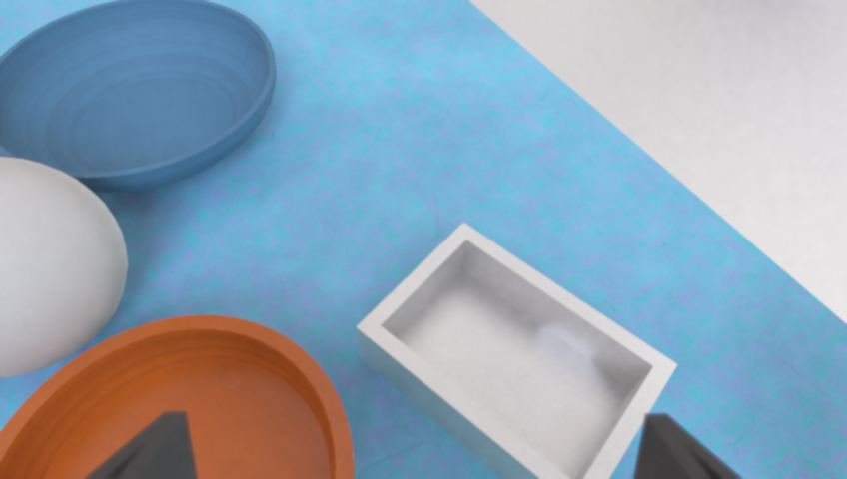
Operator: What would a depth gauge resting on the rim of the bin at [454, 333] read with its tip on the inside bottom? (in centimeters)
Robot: 1.9 centimetres.
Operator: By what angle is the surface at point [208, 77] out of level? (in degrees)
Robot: 29 deg.
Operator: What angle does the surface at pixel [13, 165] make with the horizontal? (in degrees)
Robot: 41 deg.
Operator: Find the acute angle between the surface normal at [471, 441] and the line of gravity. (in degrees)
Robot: 90 deg.
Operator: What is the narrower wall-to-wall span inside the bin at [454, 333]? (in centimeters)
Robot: 4.4 centimetres.
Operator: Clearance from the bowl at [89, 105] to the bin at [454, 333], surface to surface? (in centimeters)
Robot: 8.8 centimetres.
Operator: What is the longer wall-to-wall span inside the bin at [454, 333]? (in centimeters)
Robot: 7.1 centimetres.
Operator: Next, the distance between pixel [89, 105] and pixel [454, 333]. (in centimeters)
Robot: 19.7 centimetres.
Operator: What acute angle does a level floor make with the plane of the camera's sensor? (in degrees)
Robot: 36 deg.
